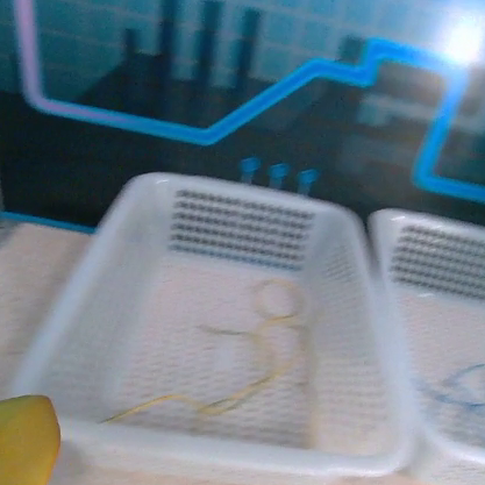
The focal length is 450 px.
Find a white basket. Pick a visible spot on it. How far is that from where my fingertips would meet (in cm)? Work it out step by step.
Where the fingertips would meet: at (280, 423), depth: about 9.3 cm
White basket: at (179, 257), depth: about 56.2 cm
Ahead = object depth - fingertip depth = 56.2 - 9.3 = 46.9 cm
Right of the fingertips: about -11.9 cm
Down from the fingertips: about -3.4 cm
Straight-line distance = sqrt(ahead^2 + right^2 + down^2) = sqrt(46.9^2 + (-11.9)^2 + (-3.4)^2) = 48.5 cm
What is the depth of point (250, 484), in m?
0.354
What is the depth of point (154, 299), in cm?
50.0
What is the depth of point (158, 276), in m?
0.532
